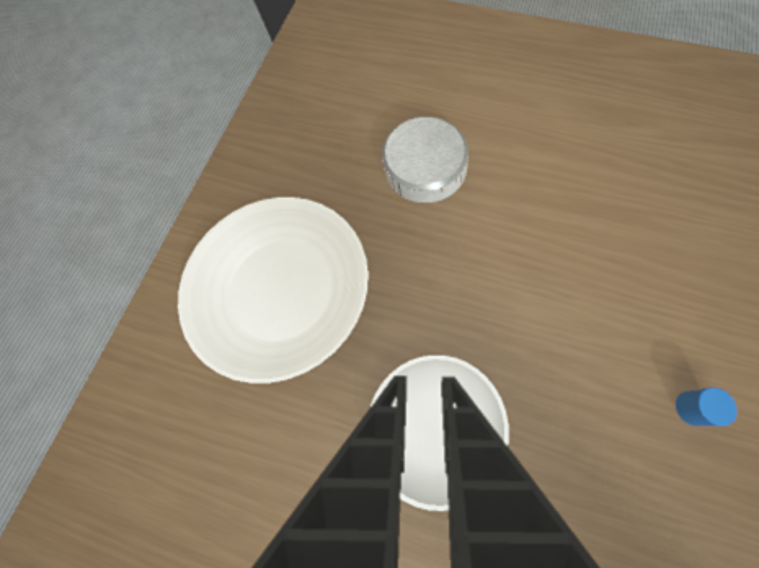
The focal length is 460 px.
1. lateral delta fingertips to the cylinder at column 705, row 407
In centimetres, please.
right: 21.0
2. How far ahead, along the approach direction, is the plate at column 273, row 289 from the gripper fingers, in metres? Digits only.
0.252
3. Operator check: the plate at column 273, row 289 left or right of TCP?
left
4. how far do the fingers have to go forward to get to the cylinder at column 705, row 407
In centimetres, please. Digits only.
13.9
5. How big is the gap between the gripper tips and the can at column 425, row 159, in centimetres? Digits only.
32.1
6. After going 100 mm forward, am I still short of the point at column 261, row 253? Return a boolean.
True
